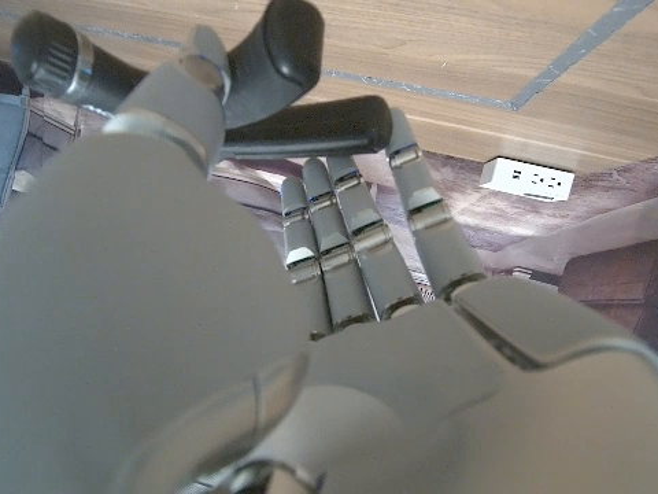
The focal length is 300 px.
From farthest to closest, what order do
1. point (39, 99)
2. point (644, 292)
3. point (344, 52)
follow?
point (39, 99) → point (644, 292) → point (344, 52)

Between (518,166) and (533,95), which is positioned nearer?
(533,95)

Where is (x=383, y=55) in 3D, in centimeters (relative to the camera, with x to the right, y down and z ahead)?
(5.9, -19.1, 33.6)

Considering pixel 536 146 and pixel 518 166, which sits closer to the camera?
pixel 536 146

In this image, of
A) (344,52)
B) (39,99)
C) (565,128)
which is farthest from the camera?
(39,99)

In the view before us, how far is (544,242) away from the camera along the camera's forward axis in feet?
2.19

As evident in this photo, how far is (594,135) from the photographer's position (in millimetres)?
399

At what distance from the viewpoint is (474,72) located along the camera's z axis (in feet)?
1.06

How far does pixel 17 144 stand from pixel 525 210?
1248 mm

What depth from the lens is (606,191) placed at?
571 mm

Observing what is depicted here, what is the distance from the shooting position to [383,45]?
1.054 ft

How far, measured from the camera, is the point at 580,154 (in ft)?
1.53

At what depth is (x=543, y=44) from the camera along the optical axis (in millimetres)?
261

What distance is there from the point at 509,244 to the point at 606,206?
182 millimetres

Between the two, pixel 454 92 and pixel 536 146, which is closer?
pixel 454 92

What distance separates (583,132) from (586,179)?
9.09 inches

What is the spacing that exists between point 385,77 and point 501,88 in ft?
0.43

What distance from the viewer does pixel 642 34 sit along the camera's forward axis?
22.5 cm

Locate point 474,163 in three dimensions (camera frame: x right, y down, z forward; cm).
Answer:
(30.6, -15.9, 63.9)

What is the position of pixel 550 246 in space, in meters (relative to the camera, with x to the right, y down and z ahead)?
(0.483, -0.001, 0.660)

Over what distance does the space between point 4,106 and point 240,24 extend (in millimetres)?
866

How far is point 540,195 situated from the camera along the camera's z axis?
0.58 meters

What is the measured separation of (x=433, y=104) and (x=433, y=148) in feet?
0.68
